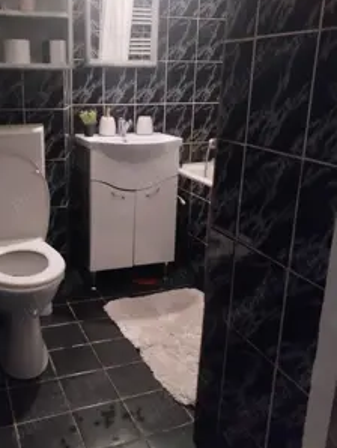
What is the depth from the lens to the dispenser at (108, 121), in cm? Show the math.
Opposite edges: (107, 106), (107, 136)
True size across the line of sight: about 17.3 cm
Apparent size = 136 - 106 = 30 px
Focal length: about 450 px
Distance from the camera = focal length * true size / apparent size = 450 * 17.3 / 30 = 259.5 cm
